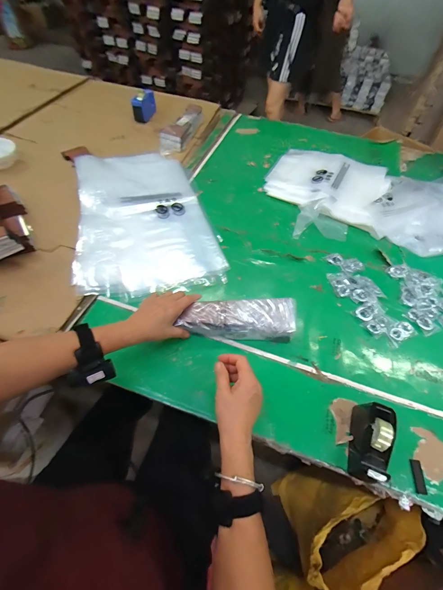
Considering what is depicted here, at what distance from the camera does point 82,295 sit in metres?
0.591

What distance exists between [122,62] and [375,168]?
181.1 cm

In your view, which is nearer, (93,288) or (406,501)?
(406,501)

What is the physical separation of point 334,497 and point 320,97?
276.9 centimetres

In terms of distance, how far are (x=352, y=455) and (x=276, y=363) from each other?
0.639 feet

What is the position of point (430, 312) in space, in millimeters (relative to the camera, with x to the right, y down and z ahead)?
(473, 40, 603)

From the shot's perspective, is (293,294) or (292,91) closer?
(293,294)

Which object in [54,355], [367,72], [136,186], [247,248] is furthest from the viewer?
[367,72]

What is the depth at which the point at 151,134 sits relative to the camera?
105.3cm

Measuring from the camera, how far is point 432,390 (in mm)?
514

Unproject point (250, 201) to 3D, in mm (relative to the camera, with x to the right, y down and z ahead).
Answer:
(88, -283, 806)

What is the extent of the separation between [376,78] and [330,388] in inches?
102.20

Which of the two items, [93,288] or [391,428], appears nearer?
[391,428]

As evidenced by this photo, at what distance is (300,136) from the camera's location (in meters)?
1.040

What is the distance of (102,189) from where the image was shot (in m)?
0.765

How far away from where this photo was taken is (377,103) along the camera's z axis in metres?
2.158

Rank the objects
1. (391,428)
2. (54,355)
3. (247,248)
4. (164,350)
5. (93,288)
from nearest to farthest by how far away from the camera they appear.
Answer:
(54,355) < (391,428) < (164,350) < (93,288) < (247,248)

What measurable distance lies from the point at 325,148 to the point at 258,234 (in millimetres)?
526

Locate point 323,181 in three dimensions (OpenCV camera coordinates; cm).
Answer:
(31.8, -35.1, 82.6)

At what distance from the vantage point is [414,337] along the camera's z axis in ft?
1.876

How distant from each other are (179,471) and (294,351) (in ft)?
1.058

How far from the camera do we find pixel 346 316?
0.602 m

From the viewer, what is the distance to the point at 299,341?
1.858 feet
